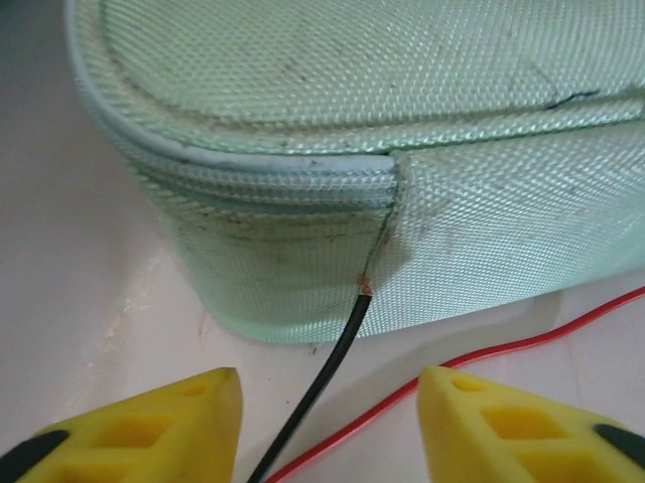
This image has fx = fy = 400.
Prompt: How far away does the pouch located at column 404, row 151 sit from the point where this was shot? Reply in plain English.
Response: The camera is separated from the pouch located at column 404, row 151 by 0.067 metres.

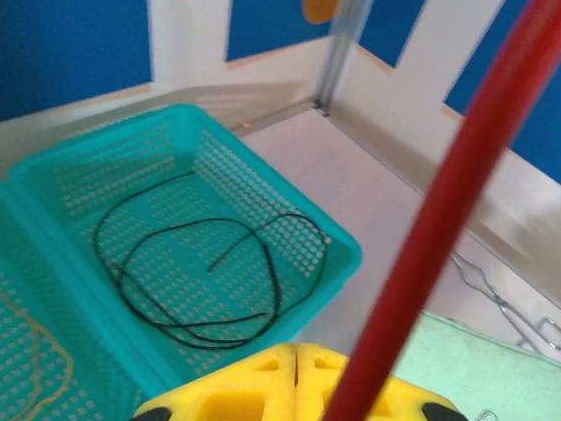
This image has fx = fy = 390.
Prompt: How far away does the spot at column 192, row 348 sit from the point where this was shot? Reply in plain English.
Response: The camera is separated from the spot at column 192, row 348 by 0.455 metres.

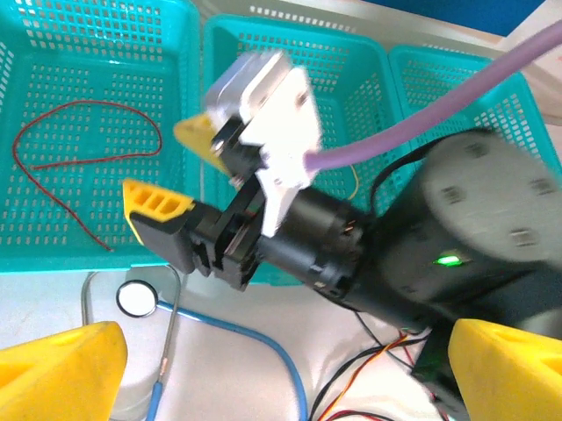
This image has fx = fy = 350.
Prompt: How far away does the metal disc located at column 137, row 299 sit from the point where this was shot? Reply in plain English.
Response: The camera is separated from the metal disc located at column 137, row 299 by 0.383 metres.

